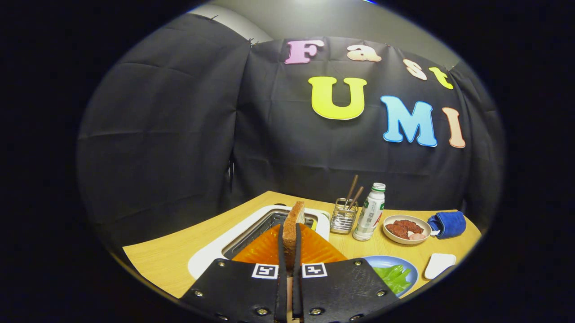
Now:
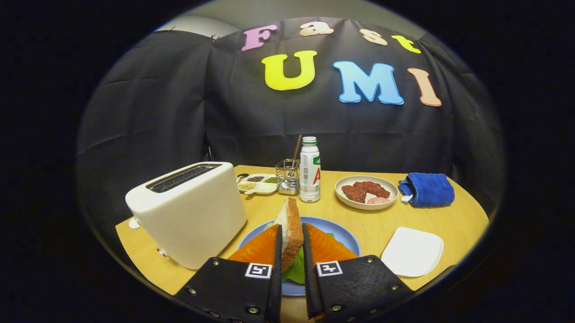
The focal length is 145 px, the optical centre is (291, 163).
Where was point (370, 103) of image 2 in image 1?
[409, 144]
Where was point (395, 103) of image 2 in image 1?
[430, 145]
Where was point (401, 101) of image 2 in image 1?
[435, 143]
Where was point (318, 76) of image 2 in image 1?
[366, 109]
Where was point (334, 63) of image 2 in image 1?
[381, 97]
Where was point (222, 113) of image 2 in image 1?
[257, 131]
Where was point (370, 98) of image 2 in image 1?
[410, 138]
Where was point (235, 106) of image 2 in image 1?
[275, 127]
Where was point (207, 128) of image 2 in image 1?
[235, 144]
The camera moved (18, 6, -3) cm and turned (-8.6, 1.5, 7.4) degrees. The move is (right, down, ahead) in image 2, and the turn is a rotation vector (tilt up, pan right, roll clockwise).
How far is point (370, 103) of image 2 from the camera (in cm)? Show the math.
Same point in image 1: (409, 144)
Lens distortion: too large to triangulate
Estimated depth ≈ 55.8 cm
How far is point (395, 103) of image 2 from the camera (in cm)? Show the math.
Same point in image 1: (430, 145)
Lens distortion: too large to triangulate
Estimated depth ≈ 51.3 cm
